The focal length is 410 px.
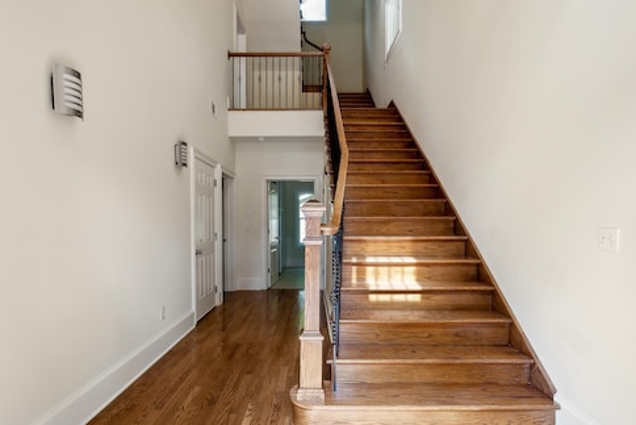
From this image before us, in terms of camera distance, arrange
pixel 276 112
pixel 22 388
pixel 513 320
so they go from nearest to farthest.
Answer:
pixel 22 388
pixel 513 320
pixel 276 112

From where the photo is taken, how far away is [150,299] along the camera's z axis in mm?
3235

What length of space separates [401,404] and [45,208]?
2.11 metres

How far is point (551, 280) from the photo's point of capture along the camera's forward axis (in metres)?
2.33

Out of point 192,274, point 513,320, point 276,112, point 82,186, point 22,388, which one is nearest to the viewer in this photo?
point 22,388

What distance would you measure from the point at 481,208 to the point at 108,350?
289 cm

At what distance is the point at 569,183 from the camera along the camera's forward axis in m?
2.17

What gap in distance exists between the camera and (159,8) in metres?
3.50

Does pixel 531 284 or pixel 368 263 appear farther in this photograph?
pixel 368 263

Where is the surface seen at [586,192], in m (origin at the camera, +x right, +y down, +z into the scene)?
(1.31, -0.09, 2.04)

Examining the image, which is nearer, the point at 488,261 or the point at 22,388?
the point at 22,388

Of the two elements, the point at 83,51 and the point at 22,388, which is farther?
the point at 83,51

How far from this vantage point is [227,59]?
6038 mm

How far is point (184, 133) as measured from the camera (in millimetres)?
4083

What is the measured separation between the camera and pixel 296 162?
673 centimetres

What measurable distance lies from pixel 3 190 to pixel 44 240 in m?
0.34

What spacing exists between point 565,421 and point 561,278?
0.76 metres

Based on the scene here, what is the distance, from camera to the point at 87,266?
7.70 ft

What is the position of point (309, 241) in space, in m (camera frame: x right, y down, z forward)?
(-0.05, 0.16, 2.31)

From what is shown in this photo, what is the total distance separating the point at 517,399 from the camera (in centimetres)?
231

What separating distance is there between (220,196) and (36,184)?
3536mm

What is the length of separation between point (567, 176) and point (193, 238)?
3.45m

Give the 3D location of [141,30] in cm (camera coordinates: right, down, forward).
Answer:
(-133, -136, 314)
